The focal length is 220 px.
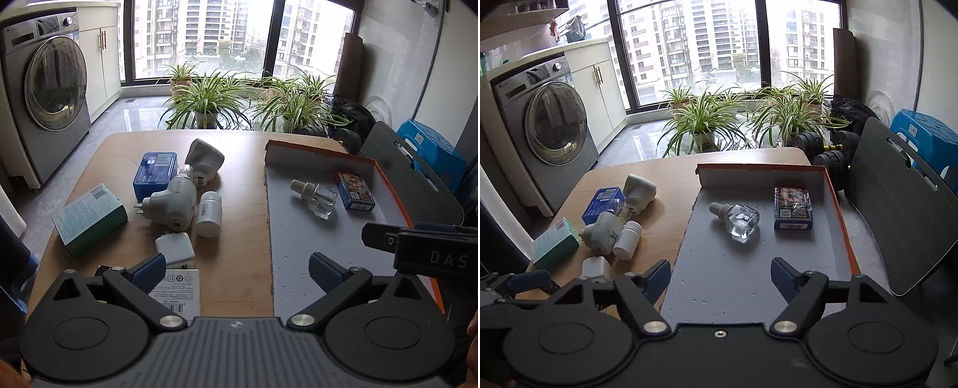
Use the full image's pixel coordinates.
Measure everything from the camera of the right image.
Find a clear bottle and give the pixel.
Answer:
[736,219]

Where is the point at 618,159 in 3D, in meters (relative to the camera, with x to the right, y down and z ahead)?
(-0.709, -0.351, 1.415)

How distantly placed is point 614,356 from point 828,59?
212.0 centimetres

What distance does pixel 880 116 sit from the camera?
1060 millimetres

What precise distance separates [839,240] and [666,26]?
1.971 meters

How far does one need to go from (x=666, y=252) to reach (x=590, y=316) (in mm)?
272

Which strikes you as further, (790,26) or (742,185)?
(790,26)

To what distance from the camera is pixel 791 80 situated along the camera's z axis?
1.573m

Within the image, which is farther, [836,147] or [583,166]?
[583,166]

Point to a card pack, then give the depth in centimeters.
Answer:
(792, 207), 32.9 centimeters

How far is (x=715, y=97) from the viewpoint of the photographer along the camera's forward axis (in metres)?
1.262

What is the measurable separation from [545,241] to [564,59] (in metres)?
1.280

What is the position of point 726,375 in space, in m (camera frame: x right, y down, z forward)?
(0.002, 0.037, 0.039)

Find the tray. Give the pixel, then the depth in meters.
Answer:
(749, 269), 0.284 meters

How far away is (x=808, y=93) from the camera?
1.325m

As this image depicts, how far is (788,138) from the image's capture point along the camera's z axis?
1.137 metres

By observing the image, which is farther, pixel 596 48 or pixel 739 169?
pixel 596 48

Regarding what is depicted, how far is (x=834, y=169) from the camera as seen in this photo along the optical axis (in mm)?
833

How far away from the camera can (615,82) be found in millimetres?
1567

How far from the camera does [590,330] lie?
0.049 m
